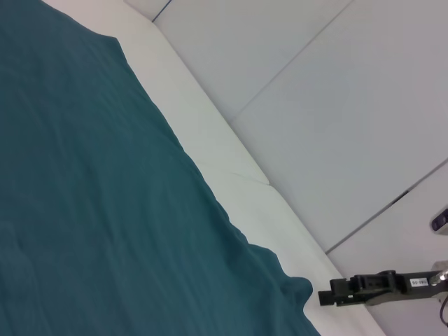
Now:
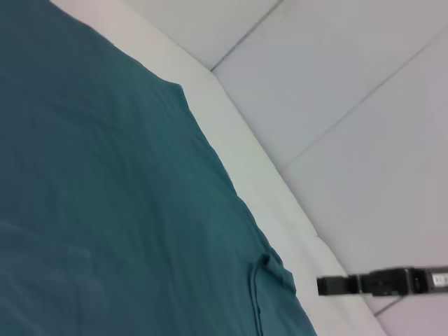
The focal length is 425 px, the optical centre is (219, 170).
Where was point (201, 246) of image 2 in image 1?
[143, 204]
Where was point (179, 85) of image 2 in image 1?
[115, 39]
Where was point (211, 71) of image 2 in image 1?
[153, 21]
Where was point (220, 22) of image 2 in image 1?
out of view
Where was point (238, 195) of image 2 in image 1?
[184, 150]
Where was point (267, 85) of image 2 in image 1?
[211, 34]
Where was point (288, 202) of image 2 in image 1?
[239, 153]
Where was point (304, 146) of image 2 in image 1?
[251, 96]
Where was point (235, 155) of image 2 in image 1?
[181, 109]
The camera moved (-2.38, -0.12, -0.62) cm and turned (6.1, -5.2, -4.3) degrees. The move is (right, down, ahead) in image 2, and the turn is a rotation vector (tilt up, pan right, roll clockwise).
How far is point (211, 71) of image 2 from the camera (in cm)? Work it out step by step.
In image 1: (153, 21)
Lens distortion: small
Corrected for the turn = (153, 21) rotated by (-6.1, 5.2, 4.3) degrees = (203, 68)
Disparity in x = 203 - 211 = -8 px, too small to triangulate
Estimated depth ≈ 119.8 cm
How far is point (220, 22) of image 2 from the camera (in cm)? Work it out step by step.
In image 1: out of view, so can't triangulate
Estimated depth ≈ 109.1 cm
